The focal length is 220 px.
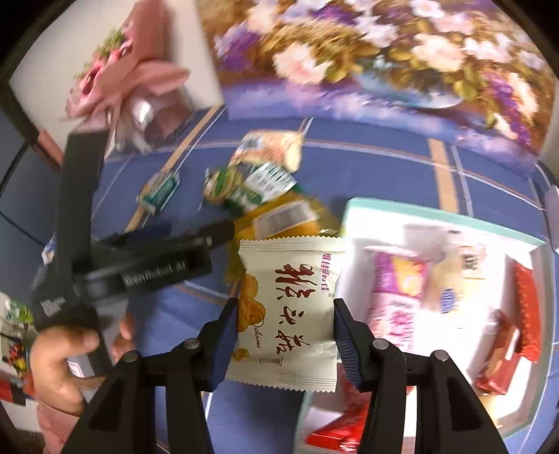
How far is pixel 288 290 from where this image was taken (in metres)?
0.110

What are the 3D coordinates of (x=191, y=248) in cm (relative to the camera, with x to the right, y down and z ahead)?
(-4.8, 0.2, 10.6)

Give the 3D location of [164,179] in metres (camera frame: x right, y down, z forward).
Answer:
(-0.176, -0.098, 0.273)

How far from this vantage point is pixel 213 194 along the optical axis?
0.243 metres

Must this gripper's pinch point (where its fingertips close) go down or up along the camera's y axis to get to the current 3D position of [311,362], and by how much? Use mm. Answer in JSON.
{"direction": "down", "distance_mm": 25}

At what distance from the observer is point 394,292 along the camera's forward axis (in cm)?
13.6

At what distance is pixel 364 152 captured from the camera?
24.9 cm

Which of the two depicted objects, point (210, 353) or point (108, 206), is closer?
point (210, 353)

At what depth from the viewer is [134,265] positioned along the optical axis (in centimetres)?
8.8

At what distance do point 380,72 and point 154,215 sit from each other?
0.388 metres

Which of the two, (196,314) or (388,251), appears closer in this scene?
(388,251)

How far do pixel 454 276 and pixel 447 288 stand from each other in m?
0.011

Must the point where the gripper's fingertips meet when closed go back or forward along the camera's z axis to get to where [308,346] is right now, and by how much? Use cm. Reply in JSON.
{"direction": "back", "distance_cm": 2.7}

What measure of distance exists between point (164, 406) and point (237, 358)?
0.166 meters

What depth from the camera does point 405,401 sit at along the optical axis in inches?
1.73

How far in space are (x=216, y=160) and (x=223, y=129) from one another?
0.306 ft

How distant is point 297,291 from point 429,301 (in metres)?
0.109

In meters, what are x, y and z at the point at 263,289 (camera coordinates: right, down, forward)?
(-0.010, 0.024, 0.113)

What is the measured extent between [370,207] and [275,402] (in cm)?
19.9

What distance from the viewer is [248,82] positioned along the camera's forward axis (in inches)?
10.91

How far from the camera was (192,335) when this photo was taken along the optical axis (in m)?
0.192

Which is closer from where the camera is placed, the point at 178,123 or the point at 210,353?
the point at 210,353

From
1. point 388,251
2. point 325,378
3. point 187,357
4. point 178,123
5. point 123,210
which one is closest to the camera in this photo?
point 187,357

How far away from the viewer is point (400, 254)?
0.516 feet

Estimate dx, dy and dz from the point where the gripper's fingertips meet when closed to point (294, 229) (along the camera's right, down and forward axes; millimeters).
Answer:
(8, -49, 40)

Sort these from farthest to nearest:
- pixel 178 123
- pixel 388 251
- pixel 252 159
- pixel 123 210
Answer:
pixel 178 123
pixel 123 210
pixel 252 159
pixel 388 251

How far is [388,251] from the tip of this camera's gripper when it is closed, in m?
0.096
